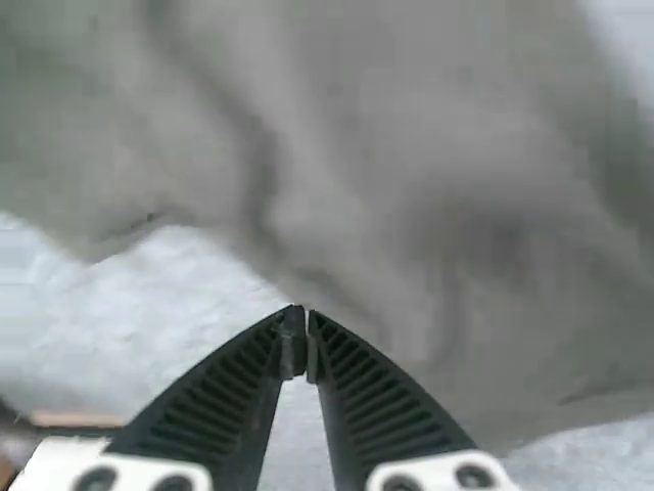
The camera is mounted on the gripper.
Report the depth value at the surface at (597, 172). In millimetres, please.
165 millimetres

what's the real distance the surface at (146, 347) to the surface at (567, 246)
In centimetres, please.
19.1 centimetres

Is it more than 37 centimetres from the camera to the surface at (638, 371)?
No

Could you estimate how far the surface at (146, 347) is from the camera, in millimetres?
220 millimetres

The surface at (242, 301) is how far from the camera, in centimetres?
20.3 centimetres

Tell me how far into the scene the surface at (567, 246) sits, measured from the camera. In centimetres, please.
18.0 centimetres

